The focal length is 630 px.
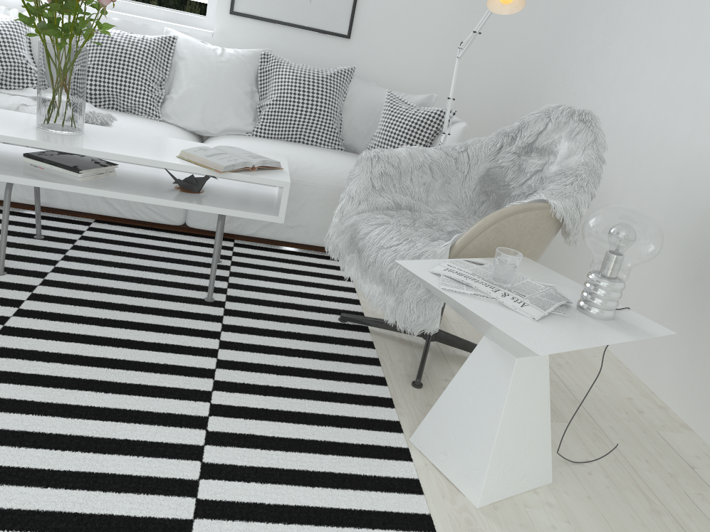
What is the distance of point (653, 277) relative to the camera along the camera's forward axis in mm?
2538

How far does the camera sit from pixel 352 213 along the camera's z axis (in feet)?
7.48

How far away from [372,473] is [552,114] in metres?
1.50

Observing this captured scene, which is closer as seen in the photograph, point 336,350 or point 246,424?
point 246,424

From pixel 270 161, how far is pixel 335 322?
667 millimetres

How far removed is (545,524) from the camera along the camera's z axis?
5.22 ft

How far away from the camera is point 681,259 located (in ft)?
7.84

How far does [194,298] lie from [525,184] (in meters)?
1.32

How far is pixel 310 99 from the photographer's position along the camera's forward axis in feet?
11.0

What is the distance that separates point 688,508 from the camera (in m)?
1.77

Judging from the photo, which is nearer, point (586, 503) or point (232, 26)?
point (586, 503)

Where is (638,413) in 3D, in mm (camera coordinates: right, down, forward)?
(1009, 526, 2252)

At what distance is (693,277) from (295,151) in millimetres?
1866

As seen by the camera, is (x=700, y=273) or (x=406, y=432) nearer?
(x=406, y=432)

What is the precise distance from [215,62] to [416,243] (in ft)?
6.23

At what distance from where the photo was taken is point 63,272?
2.41m

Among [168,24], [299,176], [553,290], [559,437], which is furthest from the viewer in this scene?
[168,24]

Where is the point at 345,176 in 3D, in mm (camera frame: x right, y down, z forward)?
(-45, -440, 3079)

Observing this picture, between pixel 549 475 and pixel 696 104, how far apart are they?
158 centimetres

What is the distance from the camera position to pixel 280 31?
3.76 meters

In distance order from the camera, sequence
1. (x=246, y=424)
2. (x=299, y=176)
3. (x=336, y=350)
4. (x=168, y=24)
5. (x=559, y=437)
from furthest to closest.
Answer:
(x=168, y=24) > (x=299, y=176) > (x=336, y=350) > (x=559, y=437) > (x=246, y=424)

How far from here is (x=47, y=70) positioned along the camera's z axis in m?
2.21

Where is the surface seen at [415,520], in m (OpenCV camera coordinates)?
(0.14, 0.61, 1.51)
